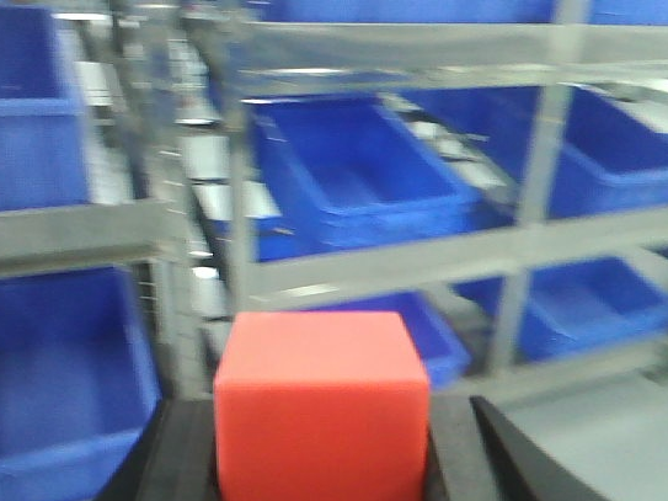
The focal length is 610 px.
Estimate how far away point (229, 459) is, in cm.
9.4
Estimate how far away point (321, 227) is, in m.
1.08
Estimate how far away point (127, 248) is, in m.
0.90
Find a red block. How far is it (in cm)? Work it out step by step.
Location: (324, 390)
Opposite edges: (217, 436), (427, 436)
Apparent size = 427 - 217 = 210 px
Physical size: about 3.3 cm
Depth = focal length * physical size / apparent size = 610 * 3.3 / 210 = 9.6 cm
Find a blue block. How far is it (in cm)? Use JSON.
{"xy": [444, 356], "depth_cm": 143.6}
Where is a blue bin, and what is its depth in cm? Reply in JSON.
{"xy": [47, 390], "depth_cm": 125.7}
